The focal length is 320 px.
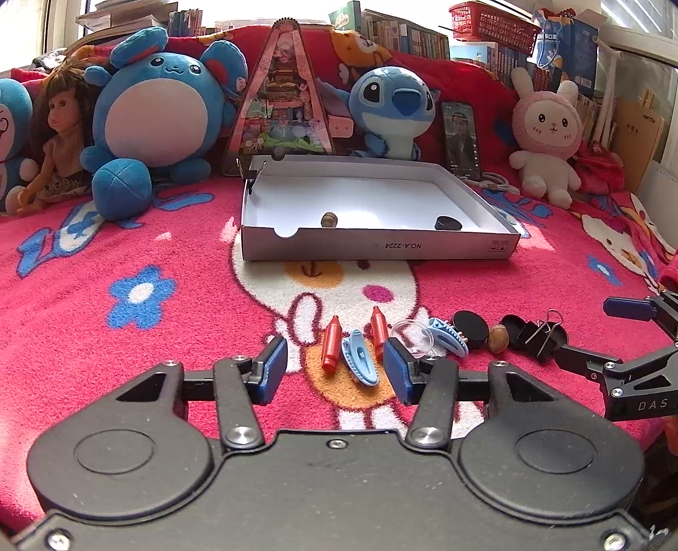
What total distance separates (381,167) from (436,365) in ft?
1.378

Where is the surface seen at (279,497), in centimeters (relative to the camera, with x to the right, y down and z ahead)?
(-1.0, 3.9, 4.2)

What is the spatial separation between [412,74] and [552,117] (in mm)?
321

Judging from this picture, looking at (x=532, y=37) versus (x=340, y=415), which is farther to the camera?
(x=532, y=37)

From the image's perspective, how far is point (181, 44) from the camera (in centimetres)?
34.8

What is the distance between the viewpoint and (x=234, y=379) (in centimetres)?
8.5

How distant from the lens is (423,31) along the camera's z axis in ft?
1.683

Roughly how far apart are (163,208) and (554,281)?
470 mm

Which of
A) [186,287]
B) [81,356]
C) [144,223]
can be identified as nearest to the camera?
[81,356]

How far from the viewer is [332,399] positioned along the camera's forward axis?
0.576ft

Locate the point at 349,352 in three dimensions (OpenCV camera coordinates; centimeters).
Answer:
(0.8, 5.4, 19.5)

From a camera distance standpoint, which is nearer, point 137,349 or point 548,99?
point 137,349

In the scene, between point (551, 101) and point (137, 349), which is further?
point (551, 101)

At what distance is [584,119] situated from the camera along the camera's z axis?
1.796ft

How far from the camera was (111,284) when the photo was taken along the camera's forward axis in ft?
0.726

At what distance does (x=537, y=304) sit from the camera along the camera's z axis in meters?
0.274

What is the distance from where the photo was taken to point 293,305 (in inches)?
9.32

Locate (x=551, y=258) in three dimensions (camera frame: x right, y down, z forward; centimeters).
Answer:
(28.1, -1.1, 34.7)

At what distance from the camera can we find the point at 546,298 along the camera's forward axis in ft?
0.925

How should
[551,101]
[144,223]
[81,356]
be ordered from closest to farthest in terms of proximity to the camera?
[81,356], [144,223], [551,101]

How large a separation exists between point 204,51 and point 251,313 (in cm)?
42.5

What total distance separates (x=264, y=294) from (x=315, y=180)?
0.817ft

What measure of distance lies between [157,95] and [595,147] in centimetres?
92.6
